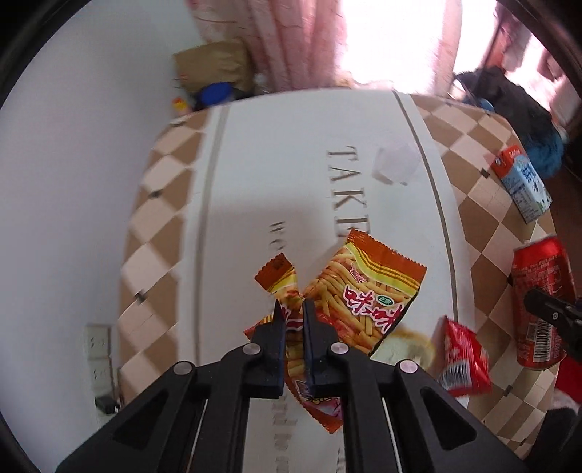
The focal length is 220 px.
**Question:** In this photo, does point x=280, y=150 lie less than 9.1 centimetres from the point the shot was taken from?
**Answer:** no

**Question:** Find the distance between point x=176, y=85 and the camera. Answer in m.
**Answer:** around 0.663 metres

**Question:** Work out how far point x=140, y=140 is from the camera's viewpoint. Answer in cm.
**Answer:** around 54.7 centimetres

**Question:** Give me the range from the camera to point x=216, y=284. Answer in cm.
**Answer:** around 19.2 centimetres

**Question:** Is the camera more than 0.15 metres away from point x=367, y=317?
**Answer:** no

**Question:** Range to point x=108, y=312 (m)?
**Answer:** around 0.447 metres

